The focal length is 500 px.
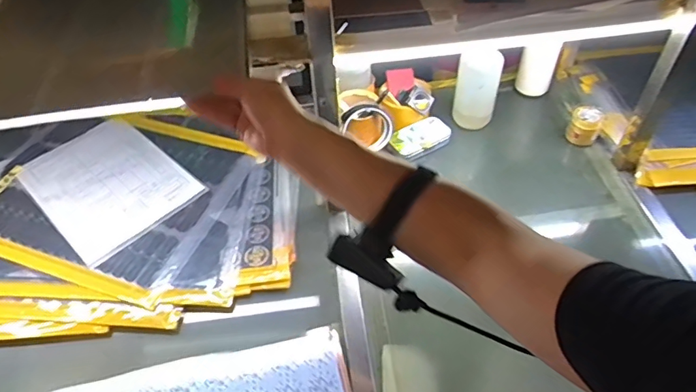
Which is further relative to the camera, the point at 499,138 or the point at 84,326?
the point at 499,138

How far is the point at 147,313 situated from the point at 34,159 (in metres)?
0.448

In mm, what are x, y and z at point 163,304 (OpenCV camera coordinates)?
(-267, 157, 717)

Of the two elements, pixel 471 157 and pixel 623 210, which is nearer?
pixel 623 210

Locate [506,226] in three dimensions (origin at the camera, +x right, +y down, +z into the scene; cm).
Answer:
(12.6, 2.4, 39.4)

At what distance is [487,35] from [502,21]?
0.038m

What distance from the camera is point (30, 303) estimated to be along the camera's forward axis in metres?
0.717

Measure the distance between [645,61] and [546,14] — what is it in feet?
2.004

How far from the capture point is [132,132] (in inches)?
38.26

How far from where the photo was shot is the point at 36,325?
69.5 centimetres

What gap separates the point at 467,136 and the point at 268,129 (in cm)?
58.5

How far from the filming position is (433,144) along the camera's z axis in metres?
0.900

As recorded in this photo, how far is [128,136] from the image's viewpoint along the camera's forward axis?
0.965m

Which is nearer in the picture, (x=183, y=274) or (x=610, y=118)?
(x=183, y=274)

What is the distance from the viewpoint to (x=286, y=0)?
667 mm

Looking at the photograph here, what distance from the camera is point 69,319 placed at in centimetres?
69.7

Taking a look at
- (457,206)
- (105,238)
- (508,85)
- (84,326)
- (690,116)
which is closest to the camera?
(457,206)

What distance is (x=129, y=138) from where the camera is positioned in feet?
3.137

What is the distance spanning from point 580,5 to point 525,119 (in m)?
0.356

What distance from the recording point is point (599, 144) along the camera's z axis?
2.982 ft

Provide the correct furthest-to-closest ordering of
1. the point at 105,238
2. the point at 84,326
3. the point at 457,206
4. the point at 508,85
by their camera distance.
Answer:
the point at 508,85, the point at 105,238, the point at 84,326, the point at 457,206

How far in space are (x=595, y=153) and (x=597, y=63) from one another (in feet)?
1.140

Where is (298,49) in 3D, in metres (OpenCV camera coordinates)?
(-0.060, -0.178, 0.600)
